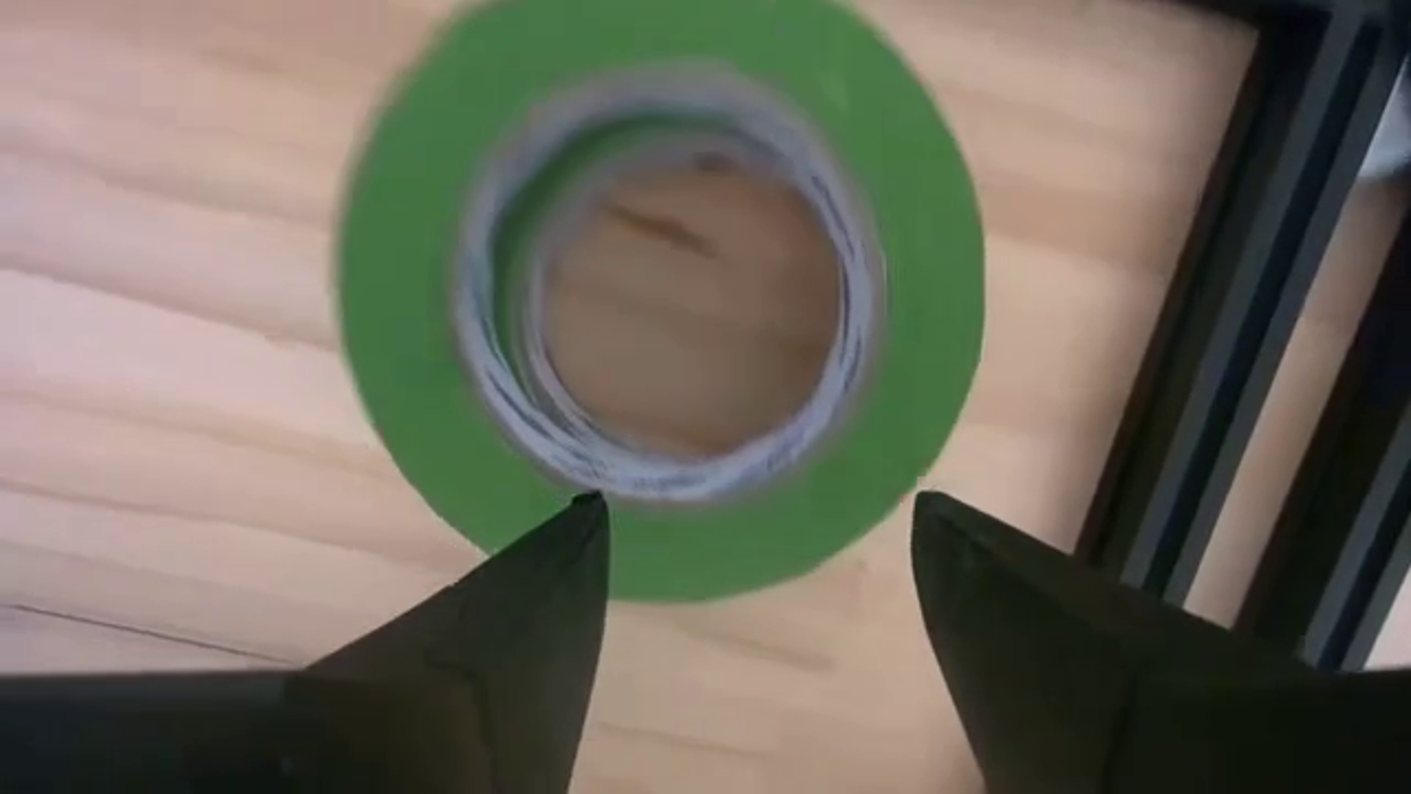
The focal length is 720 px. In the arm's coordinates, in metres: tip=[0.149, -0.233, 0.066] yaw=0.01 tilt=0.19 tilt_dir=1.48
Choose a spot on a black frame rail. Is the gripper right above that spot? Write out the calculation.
Black frame rail: at (1330, 54)
Going straight down, the gripper lands at: (750, 465)
Error right in the image ≈ 0.133 m
Error up in the image ≈ 0.089 m
Image right, in the arm's axes = (cos(yaw), sin(yaw)) = (cos(0.01), sin(0.01)) = (1.000, 0.010)
Image up, in the arm's axes = (-sin(yaw), cos(yaw)) = (-0.010, 1.000)
Move = error right × image right + error up × image up = 0.133 × (1.000, 0.010) + 0.089 × (-0.010, 1.000) = (0.132, 0.090) m
New position = tip + move = (0.149, -0.233) + (0.132, 0.090) = (0.281, -0.143) m
Distance to move = √(0.132² + 0.090²) = 0.160 m
Lined up (within 0.02 m)? 0.160 ≥ 0.02, so no
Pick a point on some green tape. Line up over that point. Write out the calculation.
Green tape: at (521, 47)
Going straight down, the gripper lands at: (750, 465)
Error right in the image ≈ -0.042 m
Error up in the image ≈ 0.077 m
Image right, in the arm's axes = (cos(yaw), sin(yaw)) = (cos(0.01), sin(0.01)) = (1.000, 0.010)
Image up, in the arm's axes = (-sin(yaw), cos(yaw)) = (-0.010, 1.000)
Move = error right × image right + error up × image up = -0.042 × (1.000, 0.010) + 0.077 × (-0.010, 1.000) = (-0.043, 0.077) m
New position = tip + move = (0.149, -0.233) + (-0.043, 0.077) = (0.106, -0.156) m
Distance to move = √((-0.043)² + 0.077²) = 0.088 m
Lined up before the move (within 0.02 m)? 0.088 ≥ 0.02, so no
